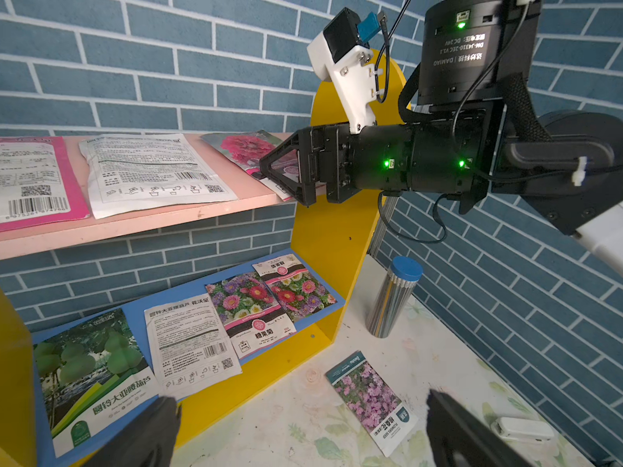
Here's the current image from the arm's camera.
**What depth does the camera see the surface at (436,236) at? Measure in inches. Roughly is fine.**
It's roughly 31 in from the lens.

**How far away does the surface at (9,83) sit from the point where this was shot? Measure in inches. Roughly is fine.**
It's about 13 in away.

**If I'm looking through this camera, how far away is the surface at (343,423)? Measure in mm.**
Roughly 488 mm.

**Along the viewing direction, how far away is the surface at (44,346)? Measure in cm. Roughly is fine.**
35 cm.

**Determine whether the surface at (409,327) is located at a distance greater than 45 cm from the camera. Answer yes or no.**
yes

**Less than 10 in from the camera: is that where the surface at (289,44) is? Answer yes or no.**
no

